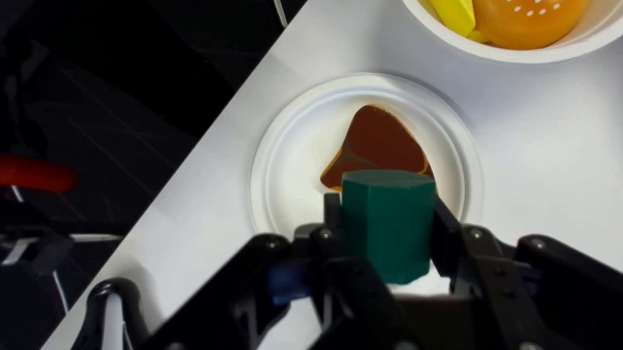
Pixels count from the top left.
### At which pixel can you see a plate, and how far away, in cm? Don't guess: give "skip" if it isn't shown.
(267, 146), 24.1 centimeters

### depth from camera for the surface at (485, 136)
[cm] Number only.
24.4

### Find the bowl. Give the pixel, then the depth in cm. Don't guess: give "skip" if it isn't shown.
(516, 56), 19.6 centimeters

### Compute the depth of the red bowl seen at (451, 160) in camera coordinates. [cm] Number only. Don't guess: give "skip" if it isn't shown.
skip

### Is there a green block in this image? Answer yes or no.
yes

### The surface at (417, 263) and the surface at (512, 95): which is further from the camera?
surface at (512, 95)

